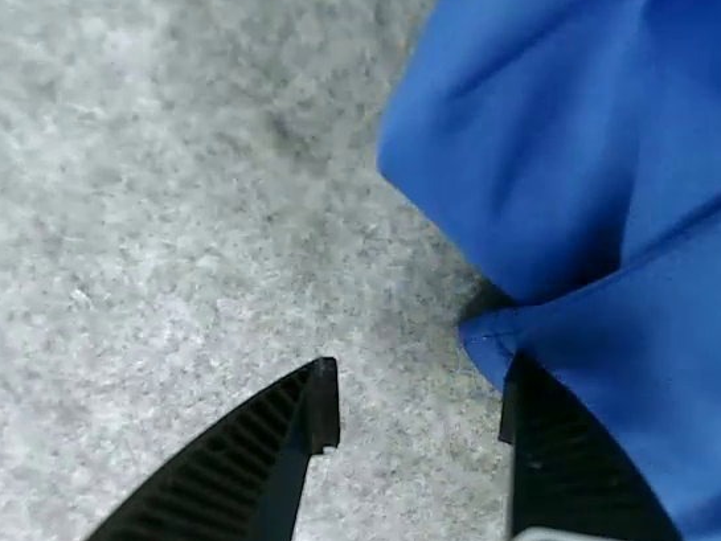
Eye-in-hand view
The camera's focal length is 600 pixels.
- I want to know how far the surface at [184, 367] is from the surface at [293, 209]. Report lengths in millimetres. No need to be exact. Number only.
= 47
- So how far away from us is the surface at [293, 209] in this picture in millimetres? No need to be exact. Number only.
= 123
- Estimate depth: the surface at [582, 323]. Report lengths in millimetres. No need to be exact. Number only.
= 122
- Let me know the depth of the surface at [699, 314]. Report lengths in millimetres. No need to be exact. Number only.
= 123
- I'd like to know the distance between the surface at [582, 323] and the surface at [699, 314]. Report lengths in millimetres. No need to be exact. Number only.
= 24
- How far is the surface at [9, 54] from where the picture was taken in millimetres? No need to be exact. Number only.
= 112
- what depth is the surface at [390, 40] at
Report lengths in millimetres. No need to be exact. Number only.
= 110
